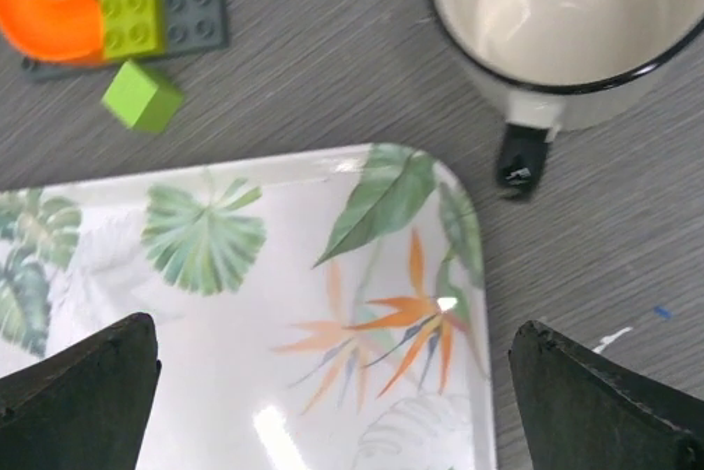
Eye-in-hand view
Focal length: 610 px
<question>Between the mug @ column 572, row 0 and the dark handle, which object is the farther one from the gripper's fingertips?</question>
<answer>mug</answer>
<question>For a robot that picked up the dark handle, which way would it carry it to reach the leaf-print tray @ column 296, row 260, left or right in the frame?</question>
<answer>left</answer>
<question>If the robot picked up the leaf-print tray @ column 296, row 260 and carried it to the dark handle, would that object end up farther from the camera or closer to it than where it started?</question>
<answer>closer</answer>
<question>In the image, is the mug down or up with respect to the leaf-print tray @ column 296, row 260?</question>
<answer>up</answer>
